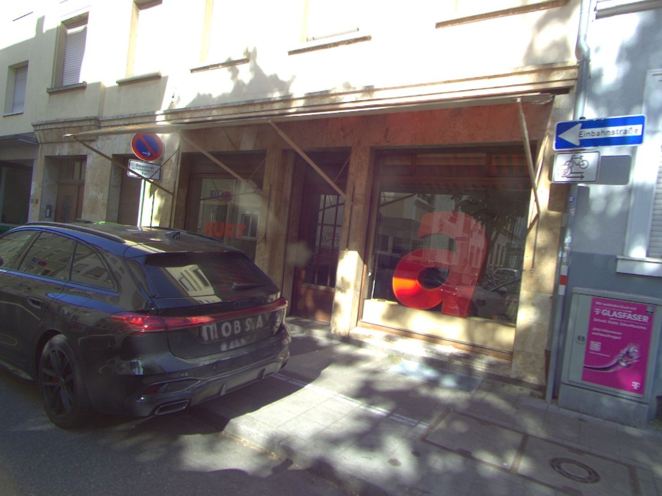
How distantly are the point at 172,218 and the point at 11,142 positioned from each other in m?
6.83

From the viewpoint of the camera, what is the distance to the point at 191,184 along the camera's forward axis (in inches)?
335

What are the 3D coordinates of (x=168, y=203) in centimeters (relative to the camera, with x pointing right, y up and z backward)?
(-329, 85, -843)

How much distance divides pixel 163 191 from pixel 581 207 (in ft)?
23.4

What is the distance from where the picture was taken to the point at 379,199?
645 centimetres

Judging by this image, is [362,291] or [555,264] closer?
[555,264]

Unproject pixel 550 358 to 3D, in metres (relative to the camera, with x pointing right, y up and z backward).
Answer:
(2.44, -1.19, -4.43)

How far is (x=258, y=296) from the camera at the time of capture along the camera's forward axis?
3423 millimetres

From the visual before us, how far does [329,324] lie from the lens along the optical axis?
690 centimetres

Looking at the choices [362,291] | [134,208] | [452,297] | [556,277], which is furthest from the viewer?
[134,208]

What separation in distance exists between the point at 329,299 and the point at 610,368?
13.5 feet

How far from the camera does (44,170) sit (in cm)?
1148

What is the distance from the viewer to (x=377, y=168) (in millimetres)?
6167

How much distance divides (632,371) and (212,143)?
7202 mm

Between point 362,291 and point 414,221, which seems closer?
point 362,291

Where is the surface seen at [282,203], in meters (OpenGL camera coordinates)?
(-0.82, 0.73, -6.95)

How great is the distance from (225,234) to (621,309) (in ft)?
25.6

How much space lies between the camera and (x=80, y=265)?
10.7 feet

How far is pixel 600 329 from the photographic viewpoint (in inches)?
157

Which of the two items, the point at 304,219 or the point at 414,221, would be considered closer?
the point at 304,219

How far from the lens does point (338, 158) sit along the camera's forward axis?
6568 mm

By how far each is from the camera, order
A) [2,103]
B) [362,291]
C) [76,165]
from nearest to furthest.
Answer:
[362,291] < [76,165] < [2,103]

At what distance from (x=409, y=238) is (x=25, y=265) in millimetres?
8979
